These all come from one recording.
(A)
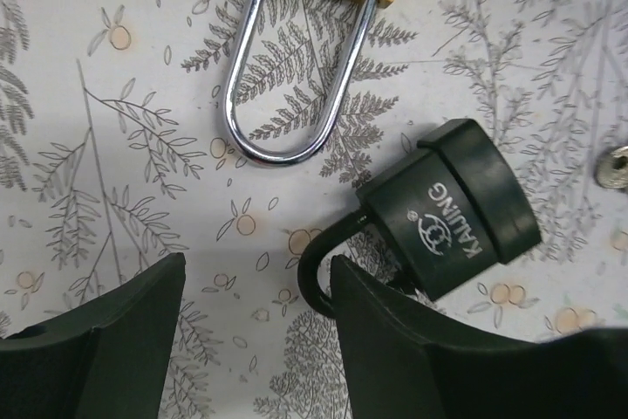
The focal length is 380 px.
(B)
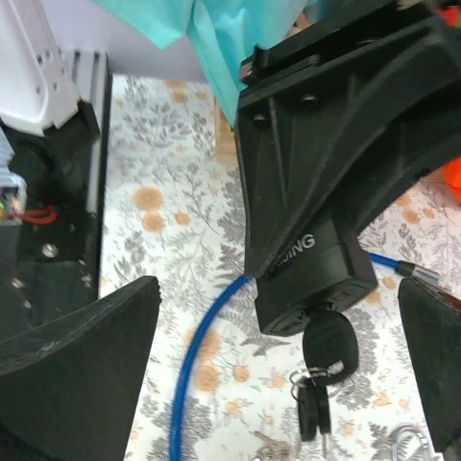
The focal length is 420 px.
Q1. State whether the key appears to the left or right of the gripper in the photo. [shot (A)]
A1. right

